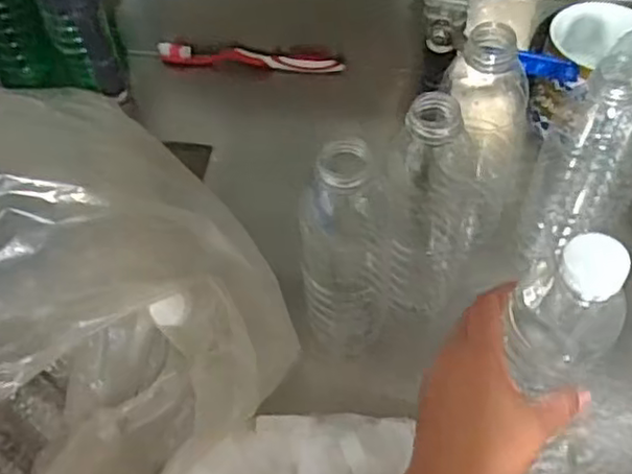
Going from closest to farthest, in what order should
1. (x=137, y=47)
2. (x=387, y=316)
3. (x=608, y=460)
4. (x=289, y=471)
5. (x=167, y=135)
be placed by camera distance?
(x=289, y=471)
(x=608, y=460)
(x=387, y=316)
(x=137, y=47)
(x=167, y=135)

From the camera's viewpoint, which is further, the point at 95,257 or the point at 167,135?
the point at 167,135

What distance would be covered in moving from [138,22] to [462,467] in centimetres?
55.5

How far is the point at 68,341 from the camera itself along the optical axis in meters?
0.478

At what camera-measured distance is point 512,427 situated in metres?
0.365

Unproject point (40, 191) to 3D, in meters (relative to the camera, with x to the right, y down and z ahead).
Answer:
(-0.177, -0.029, 0.452)

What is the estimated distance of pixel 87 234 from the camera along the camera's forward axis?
0.487 meters

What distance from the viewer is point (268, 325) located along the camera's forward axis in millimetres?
495

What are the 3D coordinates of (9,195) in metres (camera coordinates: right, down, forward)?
(-0.194, -0.026, 0.447)

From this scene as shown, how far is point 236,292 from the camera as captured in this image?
1.645 ft

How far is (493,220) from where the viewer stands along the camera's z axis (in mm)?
574

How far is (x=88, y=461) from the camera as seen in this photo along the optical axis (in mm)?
467

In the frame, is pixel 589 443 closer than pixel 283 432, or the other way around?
pixel 283 432

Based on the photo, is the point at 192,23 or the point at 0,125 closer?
the point at 0,125

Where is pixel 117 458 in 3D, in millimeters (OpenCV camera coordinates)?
(-136, 152, 481)

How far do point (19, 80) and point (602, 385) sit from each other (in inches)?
24.35

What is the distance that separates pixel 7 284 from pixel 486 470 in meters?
0.330

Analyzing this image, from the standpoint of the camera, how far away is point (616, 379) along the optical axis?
1.690ft

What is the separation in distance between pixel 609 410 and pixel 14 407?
62.9 centimetres

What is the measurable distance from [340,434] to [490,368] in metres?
0.107

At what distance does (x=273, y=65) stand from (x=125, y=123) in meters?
0.214

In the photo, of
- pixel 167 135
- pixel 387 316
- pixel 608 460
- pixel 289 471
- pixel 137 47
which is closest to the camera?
pixel 289 471

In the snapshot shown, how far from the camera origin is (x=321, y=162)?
0.389 metres
